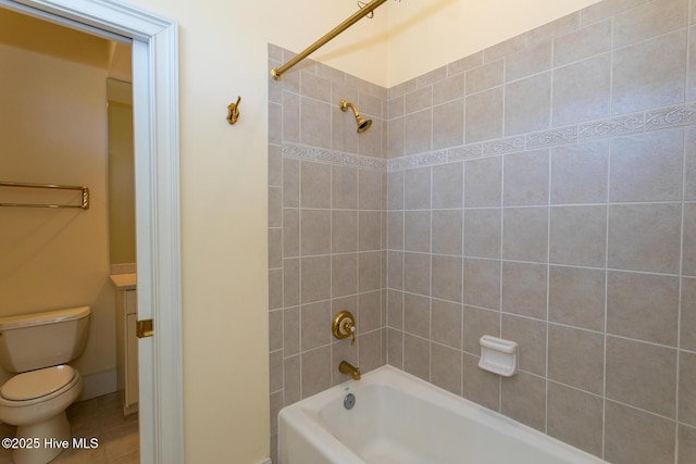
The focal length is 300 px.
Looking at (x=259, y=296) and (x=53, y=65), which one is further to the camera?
(x=53, y=65)

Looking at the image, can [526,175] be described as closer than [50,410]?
Yes

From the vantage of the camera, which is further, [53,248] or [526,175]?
[53,248]

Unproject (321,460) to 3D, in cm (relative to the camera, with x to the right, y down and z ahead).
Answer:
(-10, 85, 113)

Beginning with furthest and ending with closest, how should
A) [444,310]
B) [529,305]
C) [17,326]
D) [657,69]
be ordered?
[17,326], [444,310], [529,305], [657,69]

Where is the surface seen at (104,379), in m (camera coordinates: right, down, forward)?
(-1.91, 1.16, 2.39)

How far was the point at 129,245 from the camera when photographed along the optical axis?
96.7 inches

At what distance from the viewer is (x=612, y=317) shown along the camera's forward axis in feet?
3.43

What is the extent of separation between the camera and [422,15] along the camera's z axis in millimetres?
1591

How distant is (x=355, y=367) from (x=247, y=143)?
1231mm

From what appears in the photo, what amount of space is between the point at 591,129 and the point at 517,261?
0.54m

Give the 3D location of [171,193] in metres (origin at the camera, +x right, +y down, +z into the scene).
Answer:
(-0.62, -0.13, 1.07)

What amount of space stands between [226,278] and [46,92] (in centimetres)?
224

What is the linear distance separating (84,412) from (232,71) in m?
2.59

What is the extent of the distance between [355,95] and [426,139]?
452 millimetres

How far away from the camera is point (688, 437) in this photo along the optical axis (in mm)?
922

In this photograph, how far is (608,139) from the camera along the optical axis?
40.9 inches

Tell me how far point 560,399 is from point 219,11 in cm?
199

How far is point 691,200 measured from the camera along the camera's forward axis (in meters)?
0.91

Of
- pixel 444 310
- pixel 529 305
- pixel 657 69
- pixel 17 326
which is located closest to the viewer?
pixel 657 69

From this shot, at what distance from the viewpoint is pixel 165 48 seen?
104 cm

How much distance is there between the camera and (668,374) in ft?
3.12

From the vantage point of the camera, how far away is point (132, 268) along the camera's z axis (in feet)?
8.16
